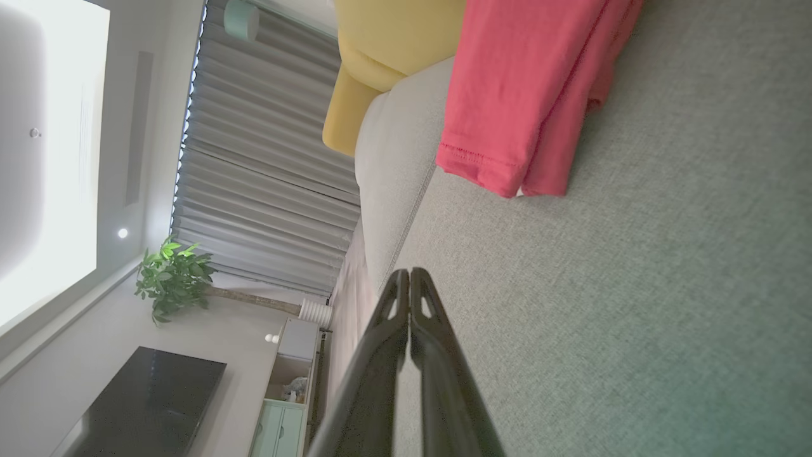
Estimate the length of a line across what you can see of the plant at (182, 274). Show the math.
Physical span ~ 71.8 cm
Endpoints: (148, 298), (210, 256)
Span in the image = sqrt((210 - 148)**2 + (298 - 256)**2) = 75 px
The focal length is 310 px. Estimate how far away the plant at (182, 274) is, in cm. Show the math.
Depth = focal length * physical span / span in the image = 310 * 71.8 / 75 = 296.8 cm
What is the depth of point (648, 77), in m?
0.141
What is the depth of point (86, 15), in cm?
195.9
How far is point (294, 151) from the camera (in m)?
3.437
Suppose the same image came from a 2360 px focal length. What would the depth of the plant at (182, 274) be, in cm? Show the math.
Depth = focal length * physical span / span in the image = 2360 * 71.8 / 75 = 2259.3 cm
